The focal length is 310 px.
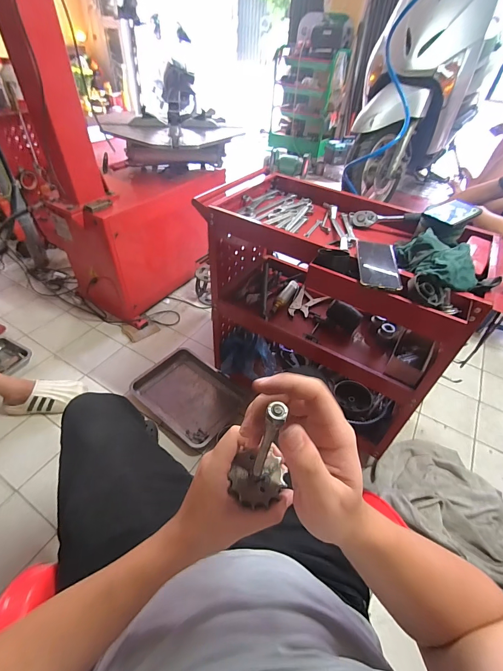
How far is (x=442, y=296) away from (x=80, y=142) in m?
1.159

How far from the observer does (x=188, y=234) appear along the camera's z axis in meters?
1.633

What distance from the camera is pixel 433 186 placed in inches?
73.33

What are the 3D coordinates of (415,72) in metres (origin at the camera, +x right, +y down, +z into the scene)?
(0.602, -0.967, 1.155)

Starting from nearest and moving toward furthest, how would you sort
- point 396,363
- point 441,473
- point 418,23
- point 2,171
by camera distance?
1. point 396,363
2. point 441,473
3. point 418,23
4. point 2,171

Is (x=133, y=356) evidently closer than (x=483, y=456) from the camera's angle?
No

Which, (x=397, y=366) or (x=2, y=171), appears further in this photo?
(x=2, y=171)

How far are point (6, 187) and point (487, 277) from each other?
1808mm

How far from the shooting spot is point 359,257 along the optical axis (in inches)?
25.24

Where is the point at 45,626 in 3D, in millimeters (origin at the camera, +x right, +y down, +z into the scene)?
(-173, 244, 263)

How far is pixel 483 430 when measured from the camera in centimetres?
113.0

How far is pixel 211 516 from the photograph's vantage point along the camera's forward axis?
0.912 feet

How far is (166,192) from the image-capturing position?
1.494 metres

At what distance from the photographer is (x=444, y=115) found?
1266 mm

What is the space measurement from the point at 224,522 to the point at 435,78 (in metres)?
1.587

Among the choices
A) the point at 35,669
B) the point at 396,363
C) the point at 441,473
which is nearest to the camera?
the point at 35,669

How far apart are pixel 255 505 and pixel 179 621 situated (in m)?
0.140

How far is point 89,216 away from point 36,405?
2.239 ft

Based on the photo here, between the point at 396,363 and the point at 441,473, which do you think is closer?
the point at 396,363

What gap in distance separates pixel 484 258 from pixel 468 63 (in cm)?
96.2

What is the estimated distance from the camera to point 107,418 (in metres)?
0.562

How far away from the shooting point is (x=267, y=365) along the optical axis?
1127 millimetres

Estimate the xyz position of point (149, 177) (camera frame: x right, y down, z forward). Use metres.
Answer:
(-0.472, -0.728, 1.449)
